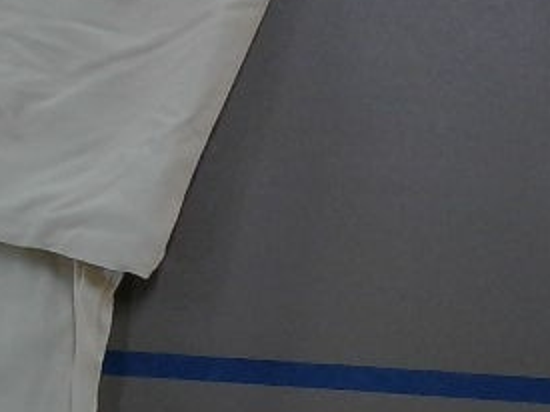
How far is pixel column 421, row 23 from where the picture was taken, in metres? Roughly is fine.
Around 0.38 m.

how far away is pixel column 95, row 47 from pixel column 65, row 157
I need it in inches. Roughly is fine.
Close to 2 in.

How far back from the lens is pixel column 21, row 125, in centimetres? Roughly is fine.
37 cm, roughly.

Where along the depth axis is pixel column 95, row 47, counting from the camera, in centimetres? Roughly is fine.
It's roughly 37 cm from the lens.

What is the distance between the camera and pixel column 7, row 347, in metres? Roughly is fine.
The depth is 0.36 m.

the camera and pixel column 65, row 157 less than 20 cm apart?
no

